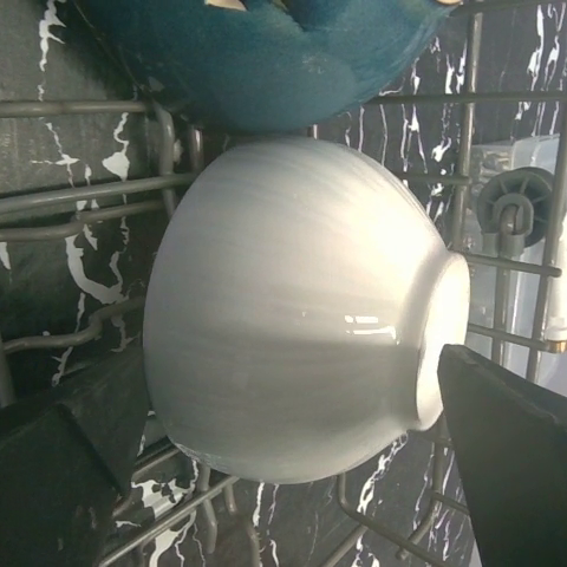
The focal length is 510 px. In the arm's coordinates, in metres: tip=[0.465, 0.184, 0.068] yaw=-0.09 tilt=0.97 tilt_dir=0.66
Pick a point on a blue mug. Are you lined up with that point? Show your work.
Blue mug: at (255, 65)
Going straight down, the gripper lands at: (276, 349)
Error right in the image: about -0.015 m
Error up in the image: about 0.074 m
Image right, in the arm's axes = (cos(yaw), sin(yaw)) = (cos(-0.09), sin(-0.09)) = (0.996, -0.090)
Image up, in the arm's axes = (-sin(yaw), cos(yaw)) = (0.090, 0.996)
Move = error right * image right + error up * image up = -0.015 * (0.996, -0.090) + 0.074 * (0.090, 0.996) = (-0.008, 0.075) m
Goal = tip + move = (0.465, 0.184) + (-0.008, 0.075) = (0.457, 0.259) m
Distance to move = sqrt((-0.008)^2 + 0.075^2) = 0.075 m
Lined up (within 0.02 m)? 0.075 >= 0.02, so no
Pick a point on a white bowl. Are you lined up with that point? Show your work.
White bowl: at (307, 300)
Going straight down, the gripper lands at: (276, 349)
Error right in the image: about -0.010 m (measured in the arm's xy plane; from this camera angle, the point appears right of the landing spot)
Error up in the image: about 0.021 m
Image right, in the arm's axes = (cos(yaw), sin(yaw)) = (cos(-0.09), sin(-0.09)) = (0.996, -0.090)
Image up, in the arm's axes = (-sin(yaw), cos(yaw)) = (0.090, 0.996)
Move = error right * image right + error up * image up = -0.010 * (0.996, -0.090) + 0.021 * (0.090, 0.996) = (-0.008, 0.022) m
Goal = tip + move = (0.465, 0.184) + (-0.008, 0.022) = (0.457, 0.206) m
Distance to move = sqrt((-0.008)^2 + 0.022^2) = 0.023 m
Lined up (within 0.02 m)? 0.023 >= 0.02, so no
